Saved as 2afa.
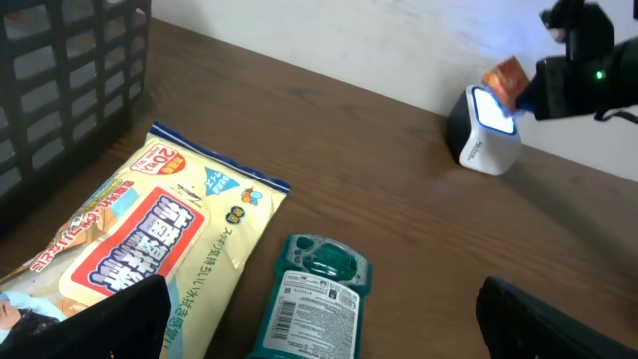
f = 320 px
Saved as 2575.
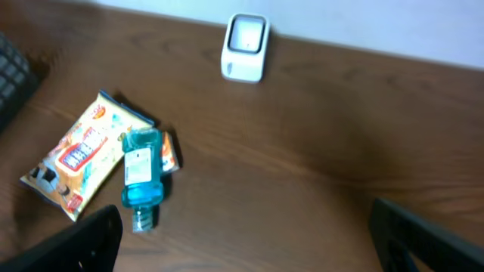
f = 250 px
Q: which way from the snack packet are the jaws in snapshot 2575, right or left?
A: Right.
